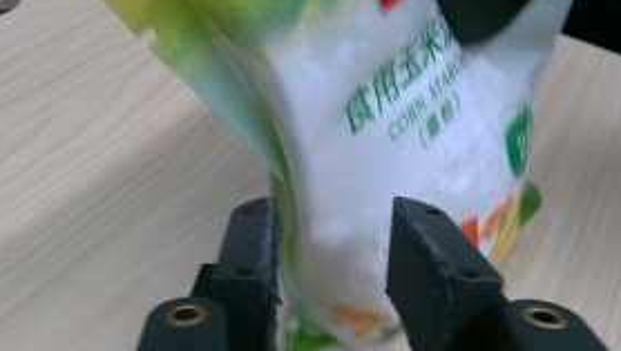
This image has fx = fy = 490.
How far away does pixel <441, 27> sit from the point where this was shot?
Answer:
14.4 centimetres
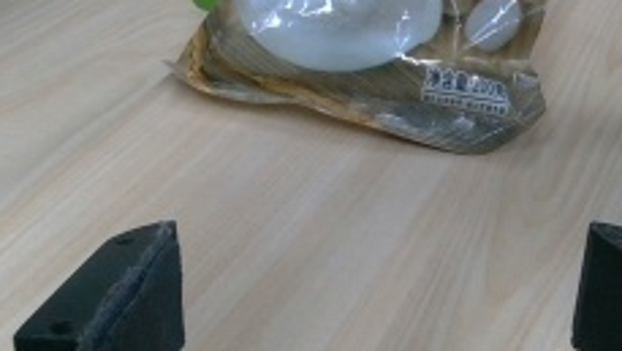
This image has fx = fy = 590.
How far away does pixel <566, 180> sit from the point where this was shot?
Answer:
22.7 centimetres
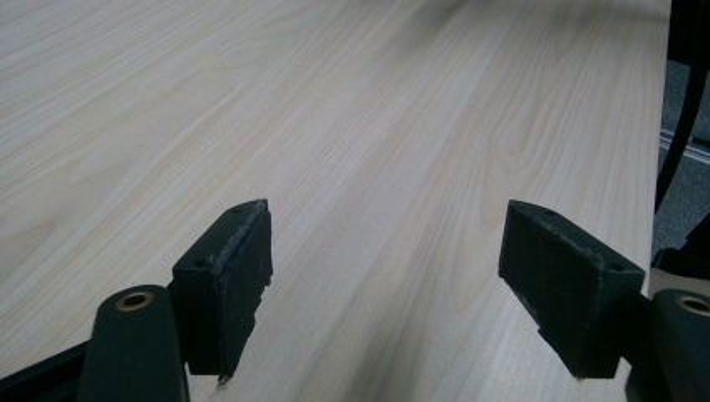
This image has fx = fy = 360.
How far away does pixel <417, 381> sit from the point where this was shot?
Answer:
13.0 centimetres
